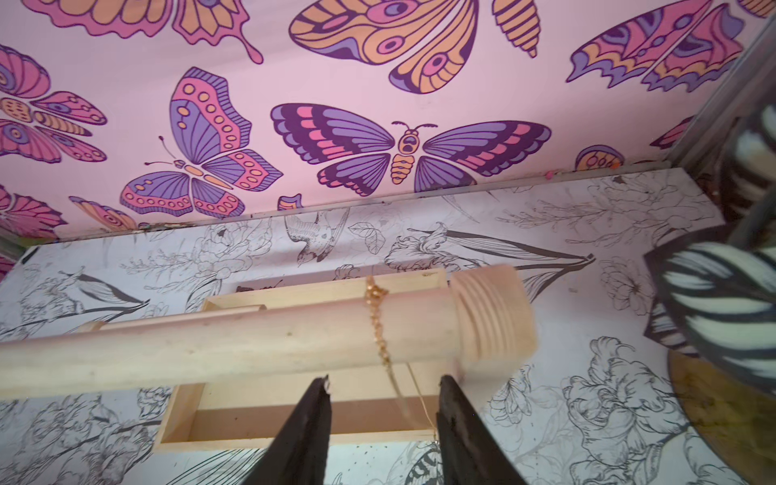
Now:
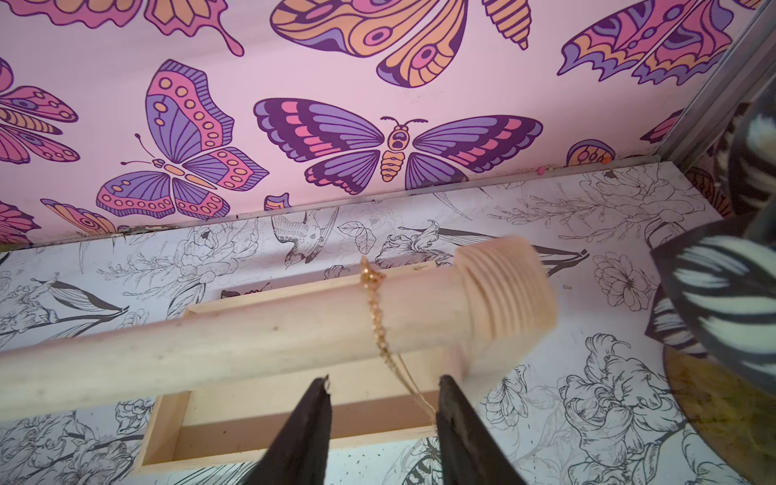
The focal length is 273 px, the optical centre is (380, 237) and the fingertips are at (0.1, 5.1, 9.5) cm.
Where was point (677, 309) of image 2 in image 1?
[667, 309]
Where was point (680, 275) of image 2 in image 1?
[669, 278]
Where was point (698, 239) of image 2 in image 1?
[686, 244]
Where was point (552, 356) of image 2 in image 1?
[557, 357]
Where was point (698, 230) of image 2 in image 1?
[687, 236]
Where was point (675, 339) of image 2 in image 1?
[672, 340]
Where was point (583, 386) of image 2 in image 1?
[586, 387]
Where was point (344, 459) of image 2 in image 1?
[353, 450]
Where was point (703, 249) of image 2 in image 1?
[691, 254]
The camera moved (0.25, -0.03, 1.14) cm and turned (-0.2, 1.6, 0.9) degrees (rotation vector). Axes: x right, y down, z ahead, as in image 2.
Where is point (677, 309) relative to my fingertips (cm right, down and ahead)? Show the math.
Match in image 1: (667, 309)
Lens distortion: small
Corrected for the turn = (667, 309) rotated by (0.2, -1.6, -0.9) degrees = (652, 302)
Parallax in x = 652 - 677 = -25 px
Pixels from centre = 652 - 380 = 272 px
Depth = (focal length × move right - pixels from centre × move ahead) / parallax = (273 × 0.25 - 272 × 1.14) / (-25) = (68.25 - 310.08) / (-25) = -241.83 / (-25) = 9.7 cm
Right of the camera ≈ 10.6 cm
Down from the camera ≈ 2.4 cm
Offset = (right, down, depth) - fingertips = (10.6, 2.4, 9.7) - (0.1, 5.1, 9.5) = (10.5, -2.7, 0.2) cm
Is that point where the fingertips would close? no
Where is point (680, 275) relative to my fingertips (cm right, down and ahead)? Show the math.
Match in image 1: (669, 278)
Lens distortion: small
Corrected for the turn = (669, 278) rotated by (0.2, -1.6, -0.9) degrees = (654, 272)
Parallax in x = 654 - 680 = -26 px
Pixels from centre = 654 - 380 = 274 px
Depth = (focal length × move right - pixels from centre × move ahead) / parallax = (273 × 0.25 - 274 × 1.14) / (-26) = (68.25 - 312.36) / (-26) = -244.11 / (-26) = 9.4 cm
Right of the camera = (x - centre x) × depth / focal length = (680 - 380) × 9.4 / 273 = 10.3 cm
Down from the camera = (y - centre y) × depth / focal length = (275 - 237) × 9.4 / 273 = 1.3 cm
Offset = (right, down, depth) - fingertips = (10.3, 1.3, 9.4) - (0.1, 5.1, 9.5) = (10.2, -3.8, -0.1) cm
Is that point where the fingertips would close? no
